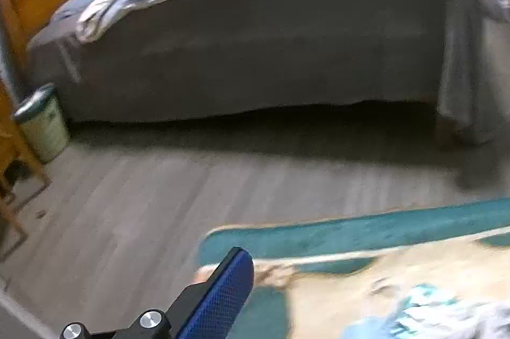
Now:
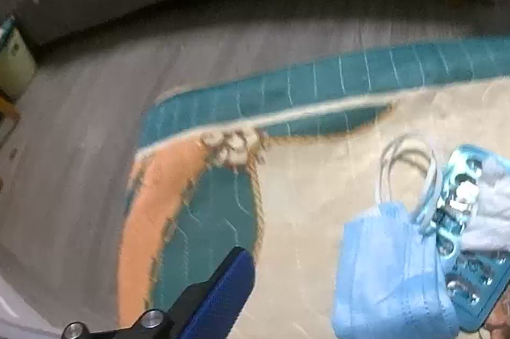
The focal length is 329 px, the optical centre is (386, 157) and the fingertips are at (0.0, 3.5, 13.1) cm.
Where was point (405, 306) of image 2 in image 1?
out of view
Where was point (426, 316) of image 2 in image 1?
out of view
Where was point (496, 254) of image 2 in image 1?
out of view
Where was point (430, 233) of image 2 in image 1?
[392, 335]
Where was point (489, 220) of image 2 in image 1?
[430, 328]
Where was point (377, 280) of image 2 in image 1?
out of view
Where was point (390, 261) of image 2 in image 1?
out of view
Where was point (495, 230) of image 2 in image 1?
[434, 334]
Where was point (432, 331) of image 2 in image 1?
out of view
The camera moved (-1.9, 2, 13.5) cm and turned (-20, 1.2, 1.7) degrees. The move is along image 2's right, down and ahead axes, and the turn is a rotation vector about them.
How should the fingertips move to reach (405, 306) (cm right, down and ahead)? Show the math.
Same point in image 1: out of view, so can't triangulate
Depth by eye ≈ 13.2 cm
Right of the camera ≈ 0.8 cm
Down from the camera ≈ 6.5 cm
Offset = (right, down, depth) - fingertips = (0.8, 6.5, 13.2) - (0.0, 3.5, 13.1) = (0.8, 3.0, 0.1) cm
Between the fingers? no
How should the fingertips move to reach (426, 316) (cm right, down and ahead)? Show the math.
Same point in image 1: out of view, so can't triangulate
Depth by eye ≈ 12.7 cm
Right of the camera ≈ 1.7 cm
Down from the camera ≈ 6.8 cm
Offset = (right, down, depth) - fingertips = (1.7, 6.8, 12.7) - (0.0, 3.5, 13.1) = (1.7, 3.3, -0.4) cm
Between the fingers? no
